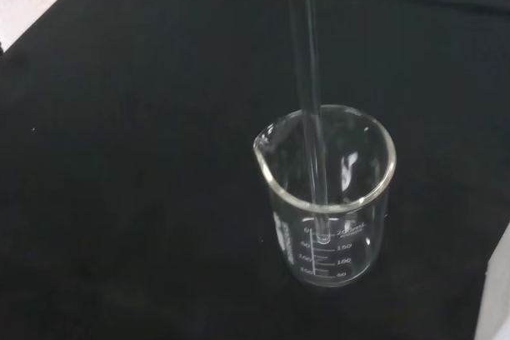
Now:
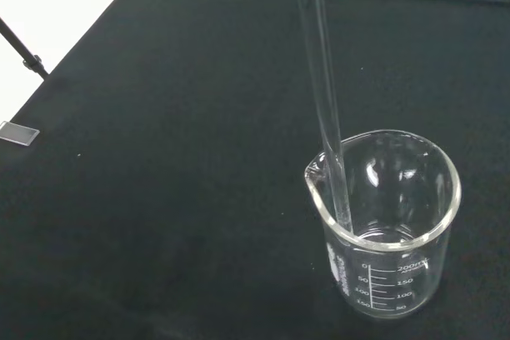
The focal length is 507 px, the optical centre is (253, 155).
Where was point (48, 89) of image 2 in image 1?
[5, 66]
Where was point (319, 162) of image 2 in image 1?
[268, 133]
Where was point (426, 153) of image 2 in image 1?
[366, 128]
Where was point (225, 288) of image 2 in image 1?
[176, 260]
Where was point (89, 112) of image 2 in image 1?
[46, 90]
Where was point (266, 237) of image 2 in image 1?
[218, 212]
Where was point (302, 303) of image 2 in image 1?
[249, 273]
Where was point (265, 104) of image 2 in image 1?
[223, 88]
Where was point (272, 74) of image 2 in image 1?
[231, 59]
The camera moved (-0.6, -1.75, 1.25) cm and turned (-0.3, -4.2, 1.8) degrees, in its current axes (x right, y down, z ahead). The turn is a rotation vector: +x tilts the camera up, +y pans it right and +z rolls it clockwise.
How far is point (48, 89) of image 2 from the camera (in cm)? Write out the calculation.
Same point in image 1: (5, 66)
Lens distortion: small
Corrected for the turn = (5, 66) rotated by (0.3, 4.2, -1.8) degrees = (47, 73)
Parallax in y = 73 − 89 = -16 px
Pixels from centre = 73 − 155 = -82 px
Depth = (focal length × move down − pixels from centre × move ahead) ÷ parallax = (507 × (-1.75) − (-82) × 1.25) ÷ (-16) = (-887.25 − (-102.5)) ÷ (-16) = -784.75 ÷ (-16) = 49.0 cm
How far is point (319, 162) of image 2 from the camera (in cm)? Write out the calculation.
Same point in image 1: (268, 133)
Lens distortion: small
Corrected for the turn = (268, 133) rotated by (0.3, 4.2, -1.8) degrees = (305, 129)
Parallax in y = 129 − 162 = -33 px
Pixels from centre = 129 − 155 = -26 px
Depth = (focal length × move down − pixels from centre × move ahead) ÷ parallax = (507 × (-1.75) − (-26) × 1.25) ÷ (-33) = (-887.25 − (-32.5)) ÷ (-33) = -854.75 ÷ (-33) = 25.9 cm
